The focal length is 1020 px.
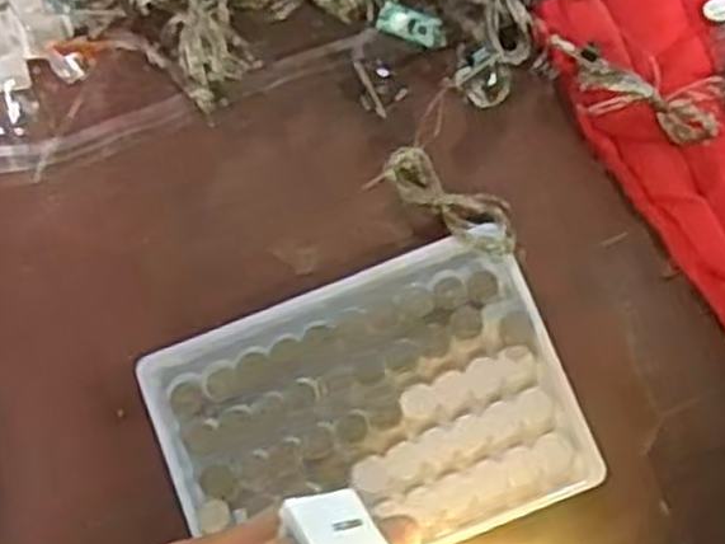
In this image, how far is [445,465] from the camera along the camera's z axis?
333mm

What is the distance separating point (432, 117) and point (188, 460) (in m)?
0.14

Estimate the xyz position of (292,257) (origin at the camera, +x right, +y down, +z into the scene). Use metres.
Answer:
(-0.024, -0.005, 0.357)

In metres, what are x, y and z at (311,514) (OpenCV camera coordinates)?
(-0.011, 0.054, 0.227)

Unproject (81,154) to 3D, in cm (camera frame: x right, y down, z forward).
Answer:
(-10.0, -4.2, 37.6)

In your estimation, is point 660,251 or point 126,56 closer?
point 660,251

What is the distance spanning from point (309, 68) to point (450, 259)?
0.09 meters

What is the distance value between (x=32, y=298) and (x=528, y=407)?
0.566ft

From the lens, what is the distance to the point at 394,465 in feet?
1.09

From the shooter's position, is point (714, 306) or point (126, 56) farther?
point (126, 56)

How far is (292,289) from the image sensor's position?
35.5 centimetres

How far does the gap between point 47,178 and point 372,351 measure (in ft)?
0.44

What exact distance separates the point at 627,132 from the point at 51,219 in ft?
0.67

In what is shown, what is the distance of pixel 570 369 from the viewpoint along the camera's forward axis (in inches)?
13.22

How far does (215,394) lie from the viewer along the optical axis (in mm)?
339

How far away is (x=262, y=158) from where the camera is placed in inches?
14.55

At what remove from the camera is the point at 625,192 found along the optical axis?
34.9 cm

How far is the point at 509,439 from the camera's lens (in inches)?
13.12

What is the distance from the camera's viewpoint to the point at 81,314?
1.156ft

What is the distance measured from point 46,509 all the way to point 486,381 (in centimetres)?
14.8

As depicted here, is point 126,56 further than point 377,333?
Yes
